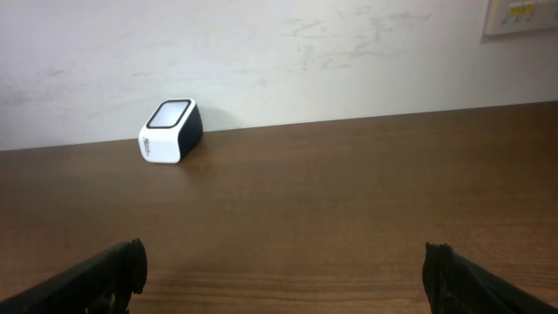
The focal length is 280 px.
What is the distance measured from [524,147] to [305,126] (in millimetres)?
371

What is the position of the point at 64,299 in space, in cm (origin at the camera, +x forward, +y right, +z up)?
(6.4, -4.8, -3.3)

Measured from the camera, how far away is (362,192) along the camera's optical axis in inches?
15.49

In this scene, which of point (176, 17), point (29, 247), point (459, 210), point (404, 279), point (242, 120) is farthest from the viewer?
point (242, 120)

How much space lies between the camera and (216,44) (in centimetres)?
55.9

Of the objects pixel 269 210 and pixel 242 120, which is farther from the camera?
pixel 242 120

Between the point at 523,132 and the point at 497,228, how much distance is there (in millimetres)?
273

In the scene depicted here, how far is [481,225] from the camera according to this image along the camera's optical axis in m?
0.31

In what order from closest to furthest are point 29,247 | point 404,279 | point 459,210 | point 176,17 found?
point 404,279 < point 459,210 < point 29,247 < point 176,17

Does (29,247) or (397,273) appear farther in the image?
(29,247)

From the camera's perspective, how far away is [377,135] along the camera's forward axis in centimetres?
53.5

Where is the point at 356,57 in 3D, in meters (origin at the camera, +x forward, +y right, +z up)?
(0.551, 0.156, 0.193)

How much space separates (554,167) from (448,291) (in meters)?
0.45

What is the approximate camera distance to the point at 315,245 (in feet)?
1.05

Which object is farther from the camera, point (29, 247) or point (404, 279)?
point (29, 247)

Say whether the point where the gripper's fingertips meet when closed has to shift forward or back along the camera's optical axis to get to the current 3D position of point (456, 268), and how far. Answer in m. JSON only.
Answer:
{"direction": "back", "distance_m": 0.018}

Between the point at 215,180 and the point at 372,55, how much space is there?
37.9cm

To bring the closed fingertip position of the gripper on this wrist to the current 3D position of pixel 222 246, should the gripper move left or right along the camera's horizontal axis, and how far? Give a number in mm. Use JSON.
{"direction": "left", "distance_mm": 64}

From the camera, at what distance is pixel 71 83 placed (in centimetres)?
62.4

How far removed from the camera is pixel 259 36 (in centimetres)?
54.5

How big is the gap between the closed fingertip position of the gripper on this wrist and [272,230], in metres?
0.26

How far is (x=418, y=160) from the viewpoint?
0.44 m

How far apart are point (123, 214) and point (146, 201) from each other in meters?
0.04

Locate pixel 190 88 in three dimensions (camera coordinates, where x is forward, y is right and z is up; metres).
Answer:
(0.609, -0.185, 0.145)

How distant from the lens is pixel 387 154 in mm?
471

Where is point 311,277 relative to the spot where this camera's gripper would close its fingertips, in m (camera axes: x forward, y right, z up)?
(0.190, 0.036, -0.088)

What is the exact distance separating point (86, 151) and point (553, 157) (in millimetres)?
880
